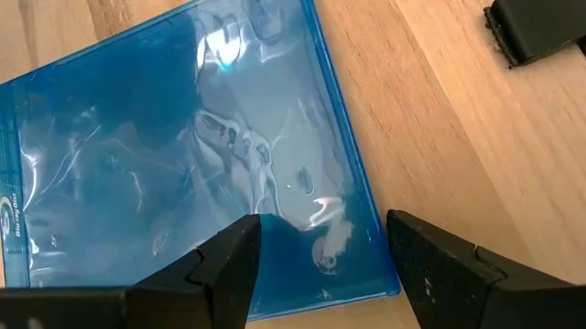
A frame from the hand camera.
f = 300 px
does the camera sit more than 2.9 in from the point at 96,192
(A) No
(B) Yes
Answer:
(B) Yes
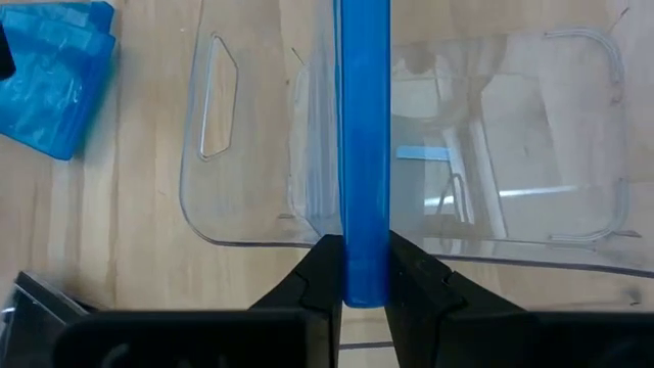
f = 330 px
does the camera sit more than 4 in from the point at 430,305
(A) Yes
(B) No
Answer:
(B) No
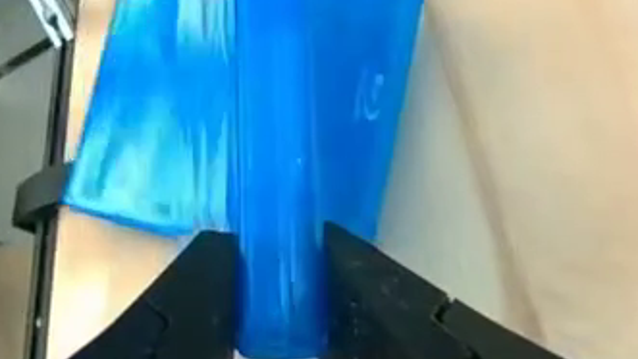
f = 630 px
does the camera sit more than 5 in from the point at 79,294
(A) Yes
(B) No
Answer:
(A) Yes
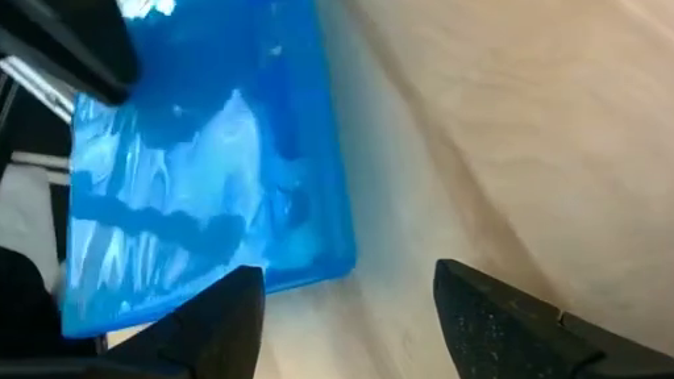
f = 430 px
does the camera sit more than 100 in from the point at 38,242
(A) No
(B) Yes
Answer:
(A) No
